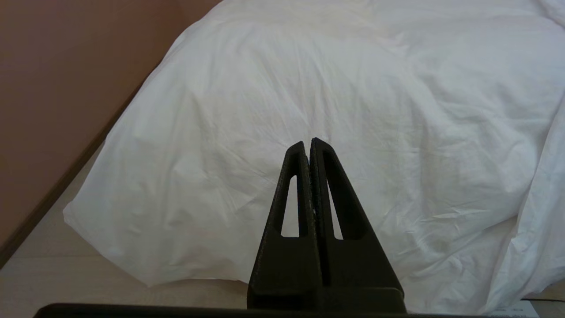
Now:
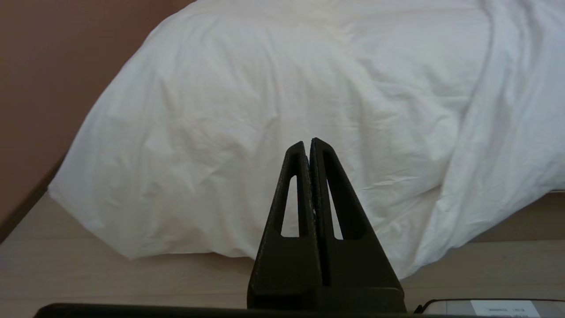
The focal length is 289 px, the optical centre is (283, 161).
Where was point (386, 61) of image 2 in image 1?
[452, 78]
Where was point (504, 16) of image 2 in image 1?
out of view
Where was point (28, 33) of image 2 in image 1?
[36, 37]
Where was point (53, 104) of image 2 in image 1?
[61, 111]
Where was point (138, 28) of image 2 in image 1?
[147, 30]
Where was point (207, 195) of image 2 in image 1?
[242, 225]
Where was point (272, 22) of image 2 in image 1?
[316, 31]
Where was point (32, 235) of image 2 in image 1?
[39, 252]
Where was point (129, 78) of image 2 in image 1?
[156, 94]
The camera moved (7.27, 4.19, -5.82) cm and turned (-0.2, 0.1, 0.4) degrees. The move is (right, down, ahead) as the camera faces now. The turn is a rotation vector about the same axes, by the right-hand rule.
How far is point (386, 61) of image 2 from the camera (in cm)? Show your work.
Match in image 1: (452, 78)
Lens distortion: small
Without the rotation = (452, 78) rotated by (0.2, -0.1, -0.4) degrees = (451, 76)
Parallax in x = 451 - 386 = 65 px
Pixels from centre = 451 - 283 = 168 px
Depth = (focal length × move right - pixels from centre × move ahead) / parallax = (289 × 7.27 - 168 × (-5.82)) / 65 = (2101.03 - (-977.76)) / 65 = 3078.79 / 65 = 47.4 cm
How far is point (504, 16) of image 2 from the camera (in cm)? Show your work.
Match in image 1: out of view, so can't triangulate
Depth ≈ 51.6 cm
